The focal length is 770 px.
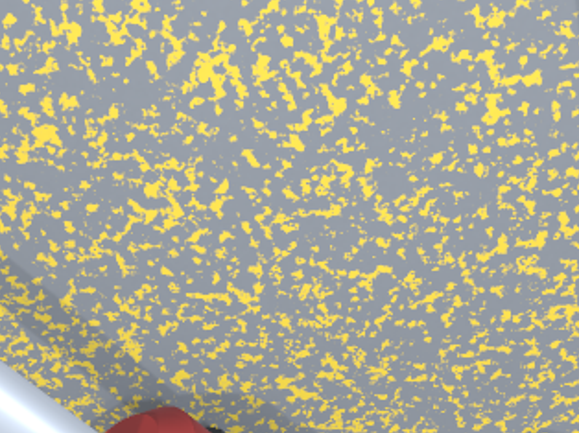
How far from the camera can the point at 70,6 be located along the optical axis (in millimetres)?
75

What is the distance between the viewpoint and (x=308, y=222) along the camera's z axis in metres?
0.09

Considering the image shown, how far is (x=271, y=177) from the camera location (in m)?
0.09

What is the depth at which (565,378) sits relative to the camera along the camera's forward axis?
0.344 ft

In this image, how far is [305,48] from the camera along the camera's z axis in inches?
3.09

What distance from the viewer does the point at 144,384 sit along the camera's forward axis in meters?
0.10

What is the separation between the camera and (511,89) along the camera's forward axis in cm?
8.2

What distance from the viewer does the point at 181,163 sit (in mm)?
85

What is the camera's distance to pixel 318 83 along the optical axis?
8.1 centimetres
